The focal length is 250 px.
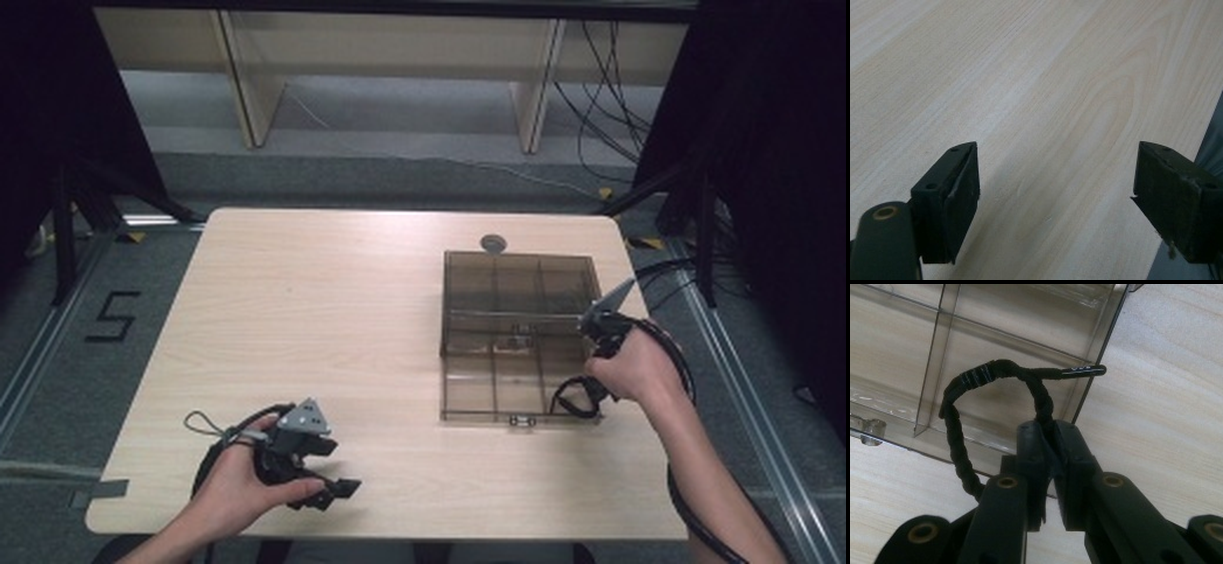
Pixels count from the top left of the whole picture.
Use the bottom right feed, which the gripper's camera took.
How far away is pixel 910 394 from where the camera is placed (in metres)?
0.14

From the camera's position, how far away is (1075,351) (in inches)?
5.45

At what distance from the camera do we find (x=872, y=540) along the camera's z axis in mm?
171

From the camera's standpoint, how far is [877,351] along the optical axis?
138mm

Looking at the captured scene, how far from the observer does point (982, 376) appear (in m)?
0.11

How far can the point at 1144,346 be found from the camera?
0.453 feet

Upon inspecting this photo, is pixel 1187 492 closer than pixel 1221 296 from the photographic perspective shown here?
No

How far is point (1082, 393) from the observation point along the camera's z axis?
14.4 centimetres

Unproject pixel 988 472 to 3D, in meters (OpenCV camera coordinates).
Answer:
(-0.030, 0.030, 0.157)

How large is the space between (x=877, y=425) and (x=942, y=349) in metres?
0.06

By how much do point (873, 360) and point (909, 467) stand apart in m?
0.07

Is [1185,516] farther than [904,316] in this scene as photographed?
Yes

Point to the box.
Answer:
[880,341]

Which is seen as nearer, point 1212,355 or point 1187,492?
point 1212,355

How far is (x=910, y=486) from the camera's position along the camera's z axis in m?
0.16

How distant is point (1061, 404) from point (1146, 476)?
0.225ft

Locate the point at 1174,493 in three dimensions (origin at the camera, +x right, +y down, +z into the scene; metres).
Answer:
(0.085, 0.043, 0.160)

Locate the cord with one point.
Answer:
(950, 424)
